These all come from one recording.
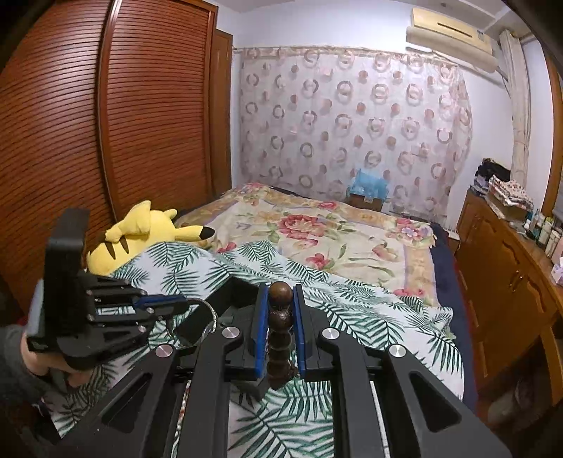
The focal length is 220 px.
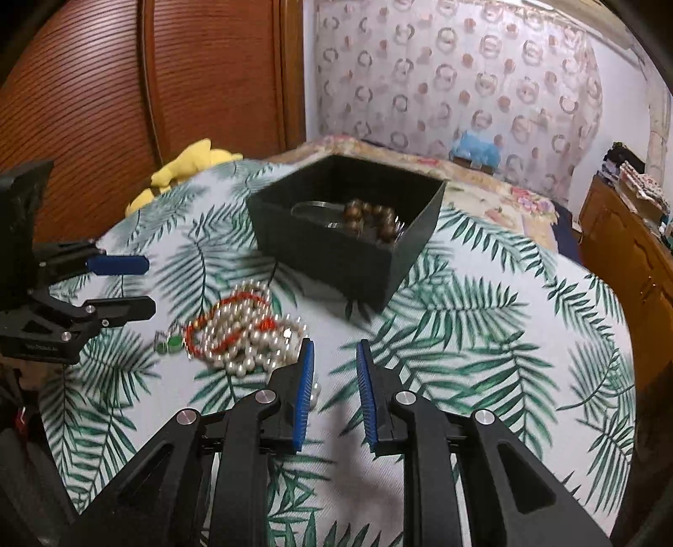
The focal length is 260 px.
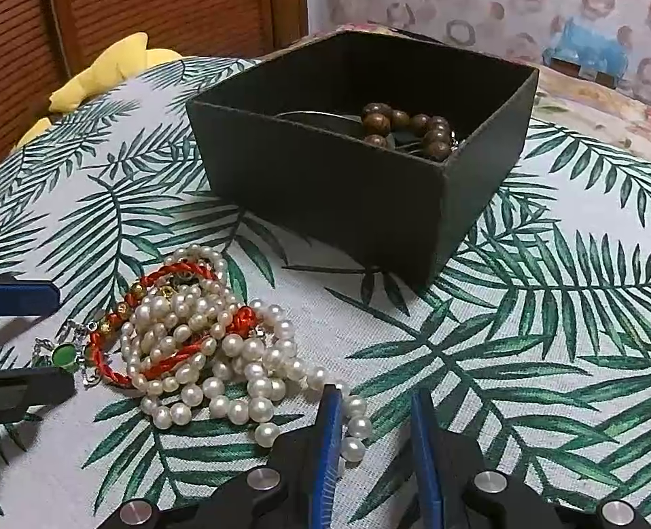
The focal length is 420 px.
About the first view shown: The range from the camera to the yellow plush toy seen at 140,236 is 2.2 ft.
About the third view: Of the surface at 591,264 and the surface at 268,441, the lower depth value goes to the surface at 268,441.
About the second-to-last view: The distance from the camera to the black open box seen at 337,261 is 0.6 ft.
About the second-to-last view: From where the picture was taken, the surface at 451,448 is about 0.2 ft away.
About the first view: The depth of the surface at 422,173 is 5.2 ft.
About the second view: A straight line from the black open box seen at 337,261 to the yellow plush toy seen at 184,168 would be 2.2 ft long.
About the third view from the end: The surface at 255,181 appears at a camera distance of 7.8 ft.
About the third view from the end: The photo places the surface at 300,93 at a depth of 5.6 ft.
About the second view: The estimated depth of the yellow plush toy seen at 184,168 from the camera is 1.9 ft.
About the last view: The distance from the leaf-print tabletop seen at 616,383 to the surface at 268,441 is 0.4 ft.
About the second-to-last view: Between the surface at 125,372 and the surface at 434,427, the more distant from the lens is the surface at 125,372.
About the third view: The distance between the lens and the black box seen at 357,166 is 0.5 ft.
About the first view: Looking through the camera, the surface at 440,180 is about 4.9 ft away.
